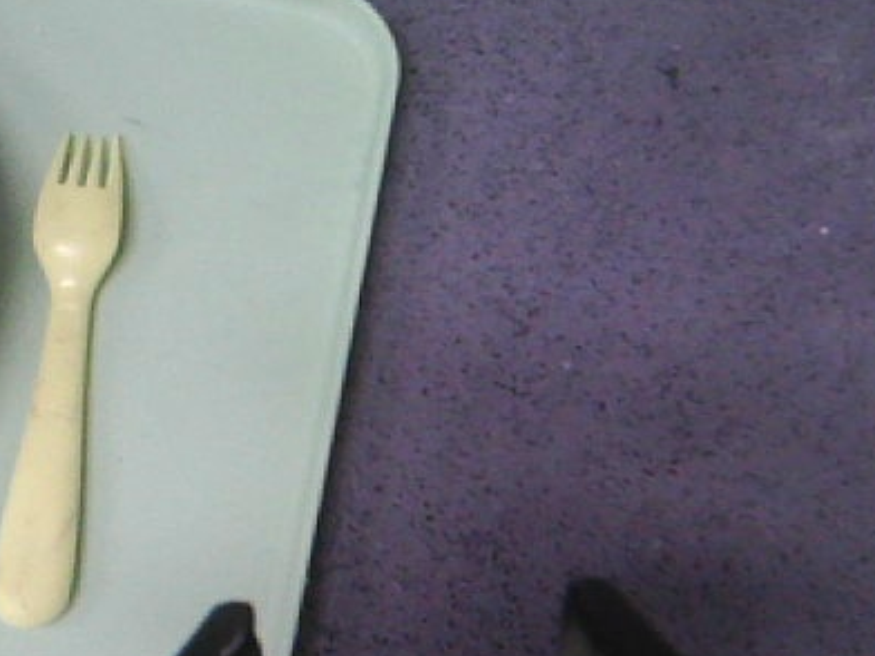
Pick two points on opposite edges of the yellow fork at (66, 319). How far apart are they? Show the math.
Real size ≈ 15.5 cm
Edges: (31, 625), (87, 137)
Size in pixels = √((87 − 31)² + (625 − 137)²) = 491 px
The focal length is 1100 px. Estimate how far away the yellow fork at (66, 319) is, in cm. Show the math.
Depth = focal length × real size / size in pixels = 1100 × 15.5 / 491 = 34.7 cm
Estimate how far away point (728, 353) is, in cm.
37.5
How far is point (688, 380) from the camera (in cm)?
37.0
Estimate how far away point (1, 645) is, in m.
0.312
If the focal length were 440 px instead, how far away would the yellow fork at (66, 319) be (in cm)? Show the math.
Depth = focal length × real size / size in pixels = 440 × 15.5 / 491 = 13.9 cm
